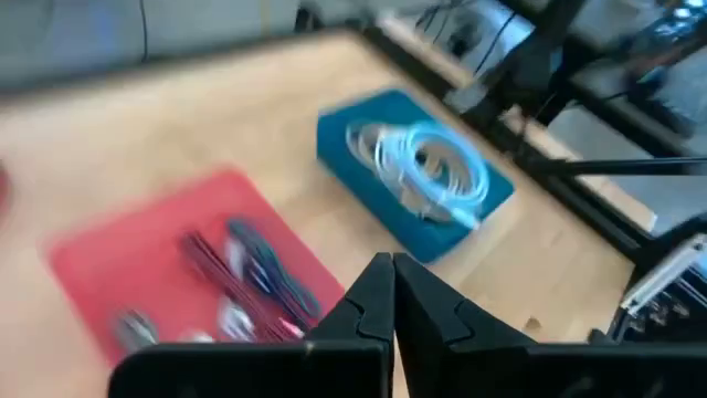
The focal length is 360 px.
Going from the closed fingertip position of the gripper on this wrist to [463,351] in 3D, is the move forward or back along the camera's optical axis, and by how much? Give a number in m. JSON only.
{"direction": "back", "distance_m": 0.055}

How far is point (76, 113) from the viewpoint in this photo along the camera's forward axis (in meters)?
0.466

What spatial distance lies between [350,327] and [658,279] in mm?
643

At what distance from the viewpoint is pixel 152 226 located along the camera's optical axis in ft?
1.212

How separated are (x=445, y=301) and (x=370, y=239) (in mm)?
404

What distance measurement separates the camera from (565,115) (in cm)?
94.8

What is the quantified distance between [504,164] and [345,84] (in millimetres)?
331

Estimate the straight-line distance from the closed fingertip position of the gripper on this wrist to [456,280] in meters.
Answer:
0.395

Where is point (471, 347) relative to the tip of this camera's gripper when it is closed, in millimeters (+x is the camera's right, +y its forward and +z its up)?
(8, -54, -3)

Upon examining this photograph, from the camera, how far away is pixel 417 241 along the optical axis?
453 millimetres

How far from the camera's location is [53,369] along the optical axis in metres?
0.305

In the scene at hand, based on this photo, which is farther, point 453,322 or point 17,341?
point 17,341

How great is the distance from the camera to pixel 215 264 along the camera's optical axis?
37.3cm

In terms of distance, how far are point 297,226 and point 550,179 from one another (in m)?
0.466

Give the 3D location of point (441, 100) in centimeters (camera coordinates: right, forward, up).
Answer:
(17.1, 71.8, 20.7)

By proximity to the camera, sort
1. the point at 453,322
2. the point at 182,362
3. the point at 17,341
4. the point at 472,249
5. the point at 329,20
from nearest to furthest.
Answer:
the point at 182,362, the point at 453,322, the point at 17,341, the point at 472,249, the point at 329,20

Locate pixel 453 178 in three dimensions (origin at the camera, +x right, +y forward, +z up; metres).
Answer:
(0.142, 0.525, 0.036)

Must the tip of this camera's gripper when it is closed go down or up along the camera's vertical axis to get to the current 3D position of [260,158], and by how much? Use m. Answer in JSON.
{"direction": "up", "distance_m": 0.082}

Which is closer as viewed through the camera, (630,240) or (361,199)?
(361,199)

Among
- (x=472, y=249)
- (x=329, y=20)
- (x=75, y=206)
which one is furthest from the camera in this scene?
(x=329, y=20)

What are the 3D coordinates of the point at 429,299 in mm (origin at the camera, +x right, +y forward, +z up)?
(15, 76, -20)

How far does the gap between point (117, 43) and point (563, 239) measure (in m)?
0.833

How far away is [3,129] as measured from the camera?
42.4 centimetres

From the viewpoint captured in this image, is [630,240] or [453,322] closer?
[453,322]

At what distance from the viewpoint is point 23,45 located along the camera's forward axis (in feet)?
1.734

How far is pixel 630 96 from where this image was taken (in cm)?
82.3

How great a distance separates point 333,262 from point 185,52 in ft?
1.410
